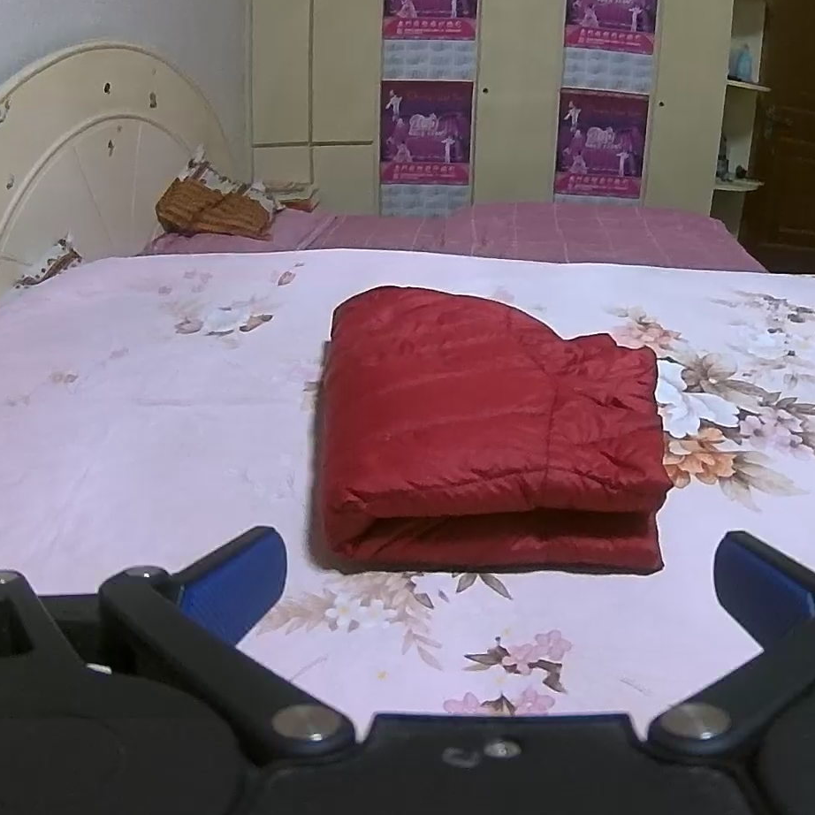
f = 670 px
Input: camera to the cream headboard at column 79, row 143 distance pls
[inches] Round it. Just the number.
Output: 49
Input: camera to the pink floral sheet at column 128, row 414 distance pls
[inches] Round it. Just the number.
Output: 21
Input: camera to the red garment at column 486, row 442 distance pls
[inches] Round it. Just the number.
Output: 16
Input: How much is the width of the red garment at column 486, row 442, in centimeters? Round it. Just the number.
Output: 23
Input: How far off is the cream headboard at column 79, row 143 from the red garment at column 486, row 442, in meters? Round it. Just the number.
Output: 1.41
